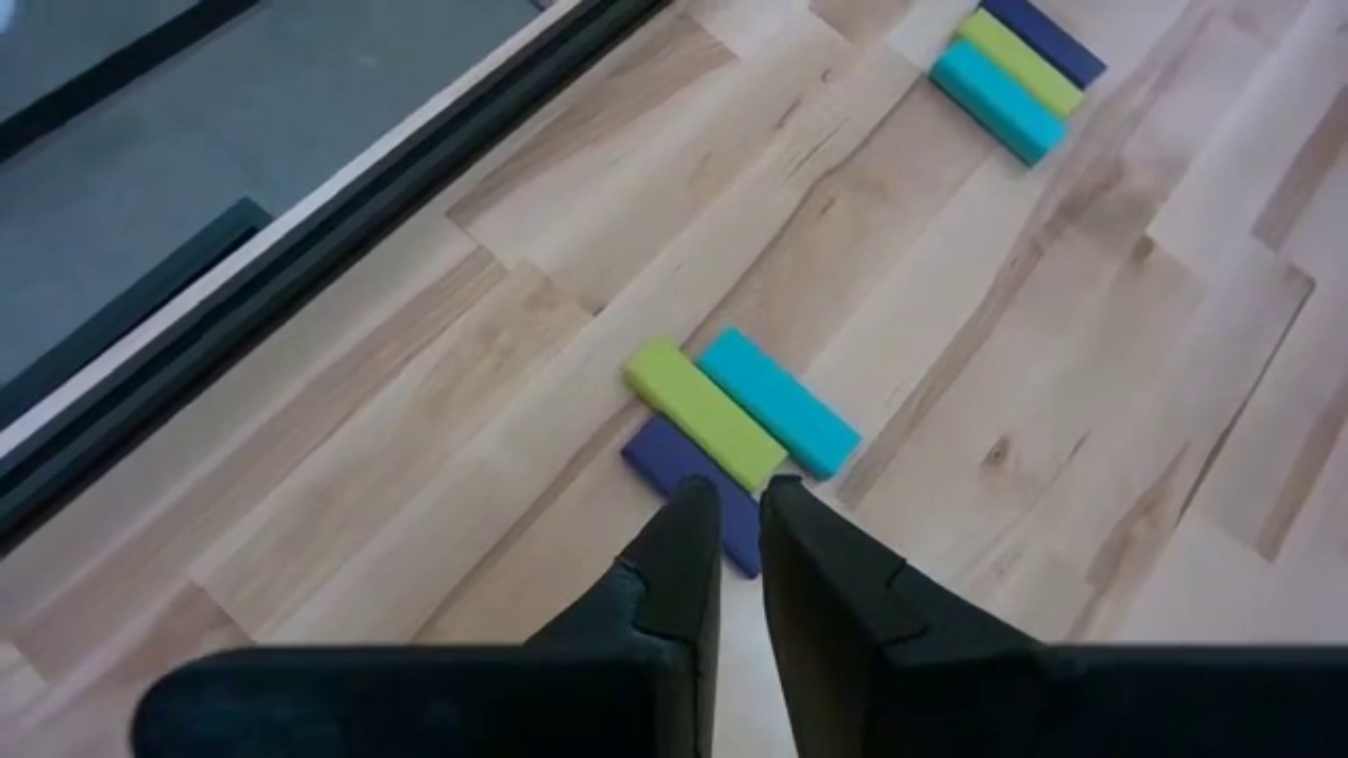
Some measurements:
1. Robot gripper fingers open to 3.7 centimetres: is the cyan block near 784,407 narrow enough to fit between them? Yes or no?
yes
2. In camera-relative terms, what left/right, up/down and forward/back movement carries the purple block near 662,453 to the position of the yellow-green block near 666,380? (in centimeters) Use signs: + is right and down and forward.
[0.2, -3.1, 0.9]
